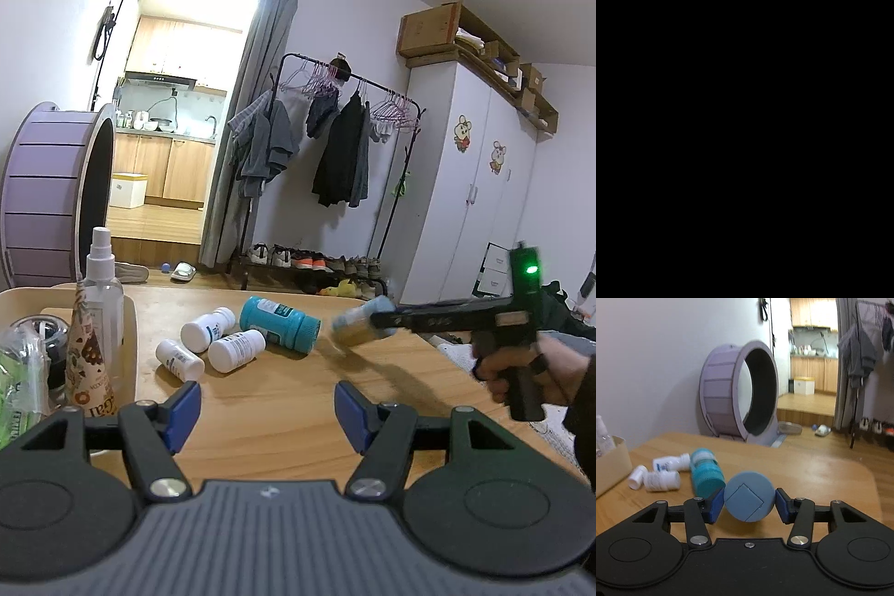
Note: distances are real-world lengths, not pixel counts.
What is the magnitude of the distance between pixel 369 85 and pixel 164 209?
219.2cm

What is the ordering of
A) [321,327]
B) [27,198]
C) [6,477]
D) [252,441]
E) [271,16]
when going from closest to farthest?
[6,477]
[252,441]
[321,327]
[27,198]
[271,16]

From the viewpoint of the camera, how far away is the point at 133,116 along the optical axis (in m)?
2.990

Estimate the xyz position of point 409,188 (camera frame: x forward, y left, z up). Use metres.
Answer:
(2.206, -0.779, 0.755)

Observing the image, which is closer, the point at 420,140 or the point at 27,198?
the point at 27,198

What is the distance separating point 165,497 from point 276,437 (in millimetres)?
225

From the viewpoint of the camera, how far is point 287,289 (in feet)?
7.313

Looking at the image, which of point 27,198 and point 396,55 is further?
point 396,55

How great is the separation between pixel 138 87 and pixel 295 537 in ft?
13.646

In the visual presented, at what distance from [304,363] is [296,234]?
6.479 ft

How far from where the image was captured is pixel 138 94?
9.872ft

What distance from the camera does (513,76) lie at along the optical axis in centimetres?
179.4

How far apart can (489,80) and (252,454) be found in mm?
2769

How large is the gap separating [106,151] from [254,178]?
79.8 cm

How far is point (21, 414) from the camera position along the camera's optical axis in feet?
0.470

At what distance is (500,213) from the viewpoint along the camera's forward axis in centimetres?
231.8

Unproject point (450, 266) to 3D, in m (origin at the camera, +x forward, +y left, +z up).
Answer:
(2.313, -1.116, 0.231)

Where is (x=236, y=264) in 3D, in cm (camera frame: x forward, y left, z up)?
(208.6, 37.9, 20.6)

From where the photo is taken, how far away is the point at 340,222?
2.384 meters

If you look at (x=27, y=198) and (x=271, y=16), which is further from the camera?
(x=271, y=16)

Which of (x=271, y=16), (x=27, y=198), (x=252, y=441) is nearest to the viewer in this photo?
(x=252, y=441)

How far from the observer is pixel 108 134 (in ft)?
3.986

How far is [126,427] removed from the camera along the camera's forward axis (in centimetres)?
8.1
